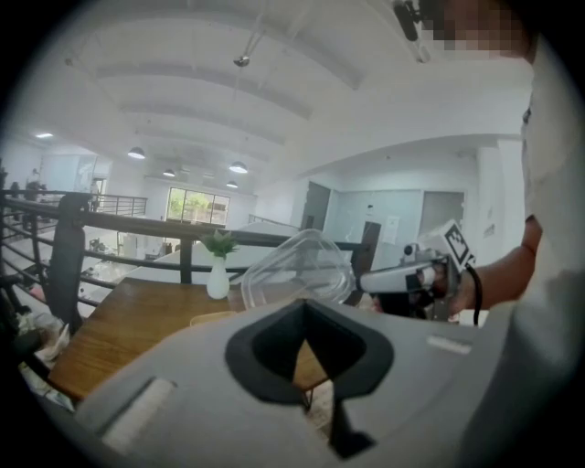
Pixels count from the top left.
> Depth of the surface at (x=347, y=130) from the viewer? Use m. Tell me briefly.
1.82 m from the camera.
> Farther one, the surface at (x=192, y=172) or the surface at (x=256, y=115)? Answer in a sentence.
The farther one is the surface at (x=192, y=172).
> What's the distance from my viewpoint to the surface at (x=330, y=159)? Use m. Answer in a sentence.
Its depth is about 2.14 m.
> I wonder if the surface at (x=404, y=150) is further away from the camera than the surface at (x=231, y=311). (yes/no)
Yes.
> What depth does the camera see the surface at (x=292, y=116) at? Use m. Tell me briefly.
2.89 m, roughly.
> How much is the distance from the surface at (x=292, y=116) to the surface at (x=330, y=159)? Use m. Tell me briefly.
~1.99 m
